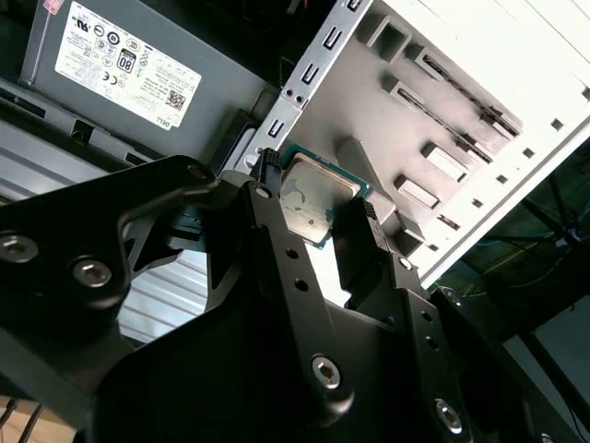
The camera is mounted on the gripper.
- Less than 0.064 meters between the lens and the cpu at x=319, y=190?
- No
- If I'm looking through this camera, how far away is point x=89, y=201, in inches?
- 3.1 inches
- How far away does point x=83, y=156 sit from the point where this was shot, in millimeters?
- 232 millimeters
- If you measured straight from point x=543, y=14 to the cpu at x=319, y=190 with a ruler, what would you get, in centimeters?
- 36.4 centimeters
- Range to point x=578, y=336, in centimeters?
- 120.4 centimeters
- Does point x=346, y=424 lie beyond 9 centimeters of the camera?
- No
